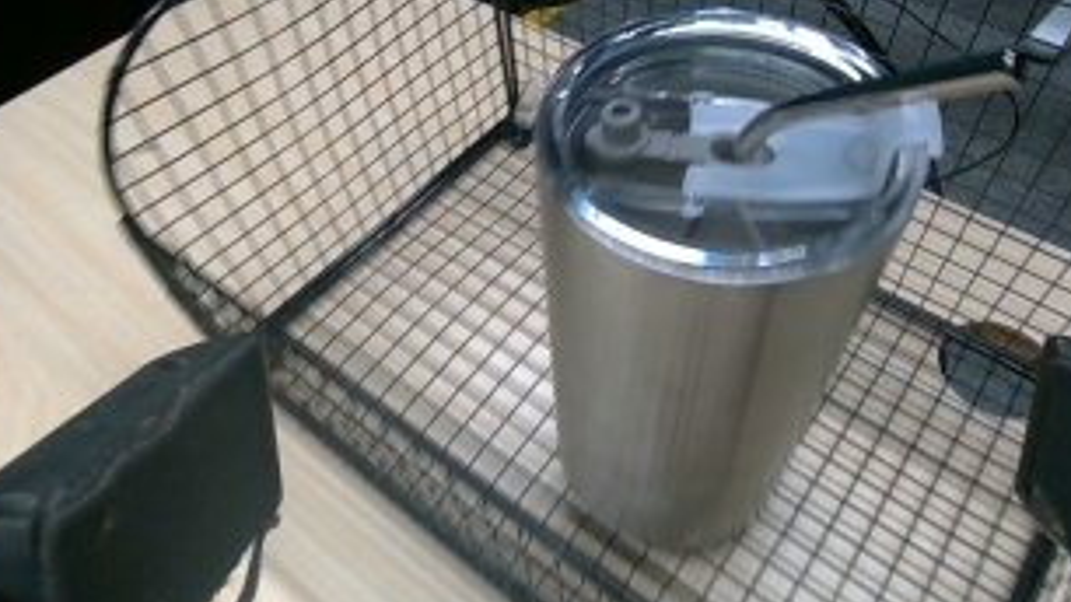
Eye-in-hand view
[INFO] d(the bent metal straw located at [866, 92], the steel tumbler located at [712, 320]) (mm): 57
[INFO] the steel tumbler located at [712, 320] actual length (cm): 16.8
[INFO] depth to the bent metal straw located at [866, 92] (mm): 153
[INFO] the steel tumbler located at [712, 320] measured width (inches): 3.4
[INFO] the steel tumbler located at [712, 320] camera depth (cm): 17.1
